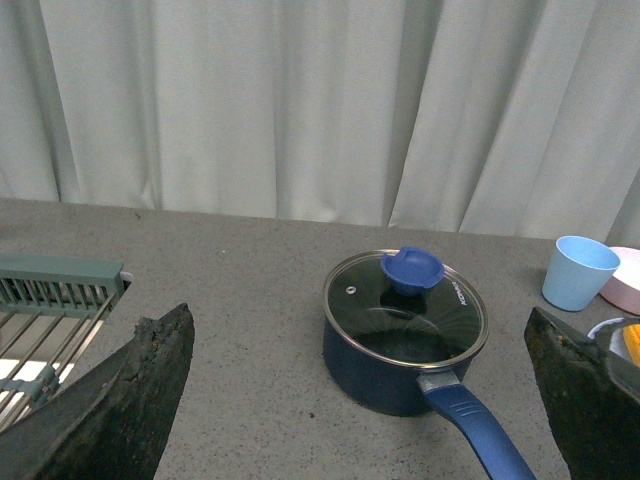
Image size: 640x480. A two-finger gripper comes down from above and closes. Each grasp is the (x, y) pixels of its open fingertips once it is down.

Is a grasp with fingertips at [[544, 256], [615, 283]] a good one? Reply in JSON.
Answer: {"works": true}

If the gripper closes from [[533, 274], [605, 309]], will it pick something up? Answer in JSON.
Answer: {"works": false, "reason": "misses"}

